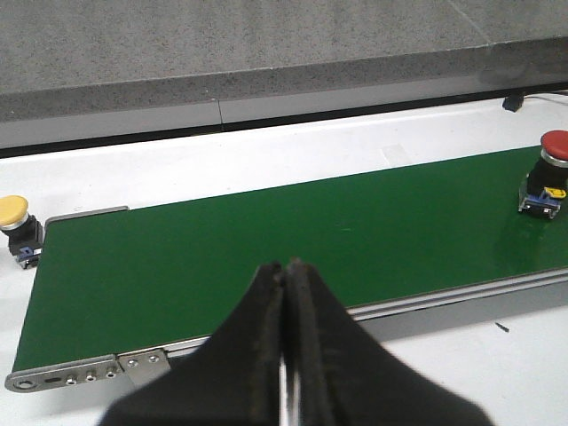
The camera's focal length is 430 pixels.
Prompt: Please compute the straight-line distance between the spot at (389, 213) and the spot at (412, 59). Answer in millimetres. Format: JSON
Response: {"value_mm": 264}

Prompt: Estimate depth: the spot at (471, 360). Answer in millimetres. Format: JSON
Response: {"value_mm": 385}

Prompt: What is the depth value of the spot at (500, 130), in millimetres? Format: JSON
Response: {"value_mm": 609}

Prompt: distance from camera to the spot at (30, 414), in millimetres? Format: JSON
Response: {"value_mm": 364}

Prompt: Now determine: the spot at (389, 213) or the spot at (300, 139), which is farther from the camera? Format: JSON
Response: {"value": "spot at (300, 139)"}

Prompt: does the camera sit more than 200 mm from the spot at (255, 69)
Format: JSON
Response: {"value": true}

